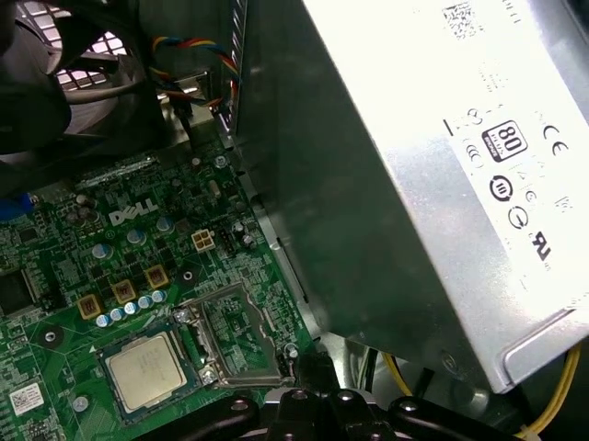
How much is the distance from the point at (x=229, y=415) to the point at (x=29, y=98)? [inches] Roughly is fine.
4 inches
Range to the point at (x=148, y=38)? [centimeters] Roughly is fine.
14 centimeters
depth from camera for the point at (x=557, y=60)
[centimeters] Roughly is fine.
10 centimeters
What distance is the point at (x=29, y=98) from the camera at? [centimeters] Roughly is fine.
11 centimeters
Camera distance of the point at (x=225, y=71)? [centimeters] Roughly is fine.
18 centimeters
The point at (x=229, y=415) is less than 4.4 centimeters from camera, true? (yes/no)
no
